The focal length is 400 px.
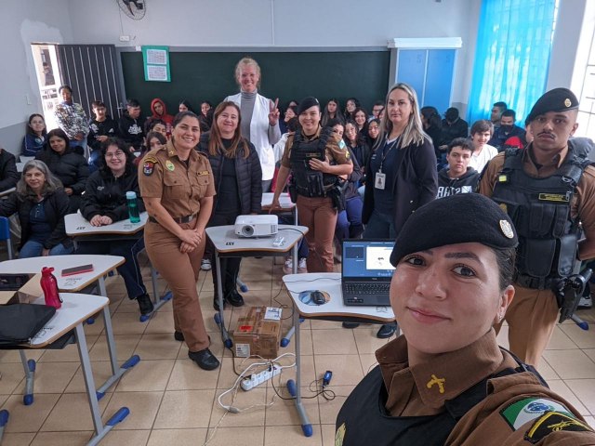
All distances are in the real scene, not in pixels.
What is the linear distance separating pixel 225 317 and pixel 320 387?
3.90 feet

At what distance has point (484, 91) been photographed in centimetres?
717

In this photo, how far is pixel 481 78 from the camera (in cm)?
731

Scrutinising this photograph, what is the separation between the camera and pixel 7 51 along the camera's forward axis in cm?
584

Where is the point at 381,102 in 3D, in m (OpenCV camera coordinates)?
(1.62, -2.31, 7.71)

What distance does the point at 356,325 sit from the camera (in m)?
3.46

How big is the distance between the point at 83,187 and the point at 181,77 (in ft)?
13.5

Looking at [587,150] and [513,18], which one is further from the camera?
[513,18]

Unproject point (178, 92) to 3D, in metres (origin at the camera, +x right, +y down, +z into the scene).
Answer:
(-2.42, -2.65, 8.13)

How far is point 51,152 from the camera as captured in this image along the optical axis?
4812 mm

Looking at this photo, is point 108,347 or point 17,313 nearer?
point 17,313

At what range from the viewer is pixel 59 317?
7.04 feet

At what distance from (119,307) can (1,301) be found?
5.61ft

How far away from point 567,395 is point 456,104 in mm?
6933

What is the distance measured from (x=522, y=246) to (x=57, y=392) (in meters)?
3.02

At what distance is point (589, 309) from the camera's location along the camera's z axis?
12.1 ft

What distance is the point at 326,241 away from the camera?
3.53 meters

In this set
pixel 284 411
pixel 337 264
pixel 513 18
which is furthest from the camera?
pixel 513 18

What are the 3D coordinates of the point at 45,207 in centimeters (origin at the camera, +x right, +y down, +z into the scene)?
(-242, -15, 385)

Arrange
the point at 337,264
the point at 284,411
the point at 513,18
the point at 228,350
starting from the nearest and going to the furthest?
the point at 284,411 → the point at 228,350 → the point at 337,264 → the point at 513,18

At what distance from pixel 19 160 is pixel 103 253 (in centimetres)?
343

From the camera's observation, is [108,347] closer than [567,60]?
Yes

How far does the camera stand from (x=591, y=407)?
2535 millimetres
